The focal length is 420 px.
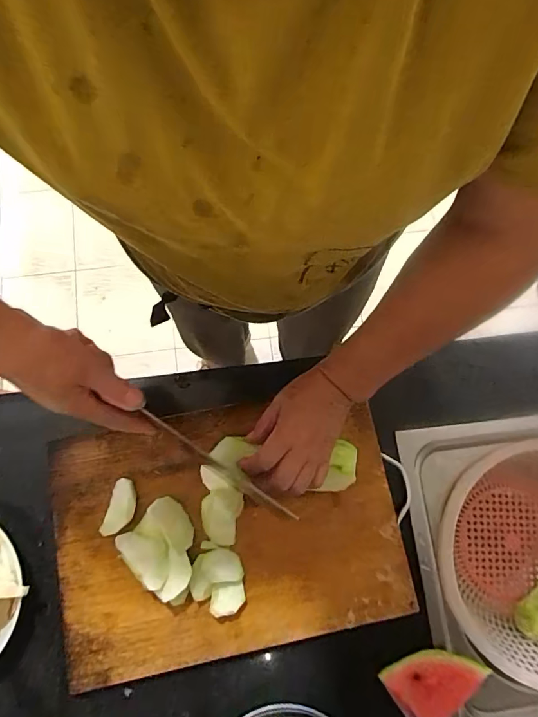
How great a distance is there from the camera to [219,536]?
0.47 m

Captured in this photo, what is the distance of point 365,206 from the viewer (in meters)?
0.21

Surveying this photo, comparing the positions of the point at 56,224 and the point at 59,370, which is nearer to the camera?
the point at 59,370

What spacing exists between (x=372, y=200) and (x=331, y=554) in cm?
39.7

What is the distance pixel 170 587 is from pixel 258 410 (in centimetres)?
20.4

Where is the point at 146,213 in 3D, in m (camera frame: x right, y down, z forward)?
(-0.069, -0.081, 0.236)

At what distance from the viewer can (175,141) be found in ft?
0.65

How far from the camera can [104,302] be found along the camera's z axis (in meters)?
1.30

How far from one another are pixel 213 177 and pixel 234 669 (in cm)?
51.5

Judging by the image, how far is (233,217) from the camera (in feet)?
0.77

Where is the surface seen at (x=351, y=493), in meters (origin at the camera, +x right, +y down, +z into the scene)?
(0.095, 0.156, 0.486)

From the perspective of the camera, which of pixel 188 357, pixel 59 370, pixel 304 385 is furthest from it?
pixel 188 357

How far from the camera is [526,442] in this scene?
0.52 meters

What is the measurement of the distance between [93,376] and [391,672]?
44.3 cm

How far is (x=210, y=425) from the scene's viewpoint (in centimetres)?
49.9

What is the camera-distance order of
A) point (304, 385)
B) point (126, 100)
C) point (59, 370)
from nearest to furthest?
1. point (126, 100)
2. point (59, 370)
3. point (304, 385)

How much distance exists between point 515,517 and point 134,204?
0.62 meters

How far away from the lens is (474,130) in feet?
0.59

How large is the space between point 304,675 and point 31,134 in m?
0.55

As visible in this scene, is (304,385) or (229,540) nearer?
(304,385)

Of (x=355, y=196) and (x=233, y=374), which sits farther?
(x=233, y=374)

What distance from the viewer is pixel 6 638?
430 millimetres

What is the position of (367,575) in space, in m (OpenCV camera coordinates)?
(0.108, 0.238, 0.464)
